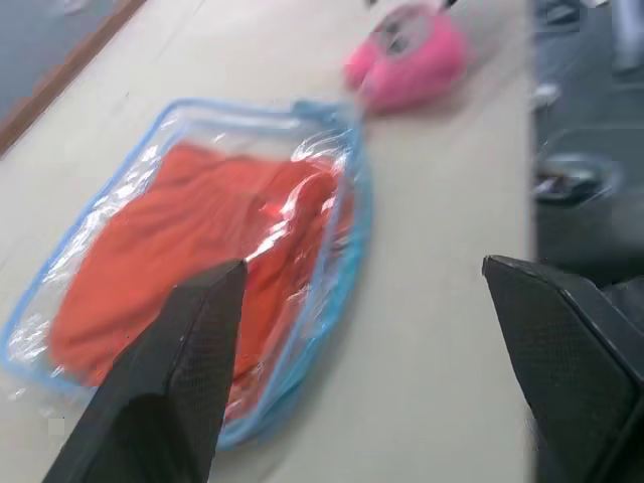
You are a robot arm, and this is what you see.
[request] What's the distance from my viewpoint to the surface at (183, 21) (mm)? Tell me briefly.
[reply] The depth is 499 millimetres.
[request] How far off is the surface at (309, 257) from whoever took this picture (mm)? Tell me briefly.
[reply] Depth: 257 millimetres.
[request] Depth of the surface at (258, 267) from the viewer (mm)? Tell me briefly.
[reply] It's roughly 244 millimetres from the lens.
[request] Depth order question: does the surface at (126, 33) come after the surface at (330, 136) going away from the camera? Answer yes or no.
[reply] Yes
[request] What is the depth value of the surface at (216, 197) (mm)? Tell me briefly.
[reply] Maybe 290 millimetres.
[request] What distance is there between the surface at (183, 21) and the surface at (126, 33) (mm)? Tell me briefly.
[reply] Close to 78 millimetres.
[request] The surface at (290, 168): more than 370 millimetres from the lens or not? Answer yes or no.
[reply] No
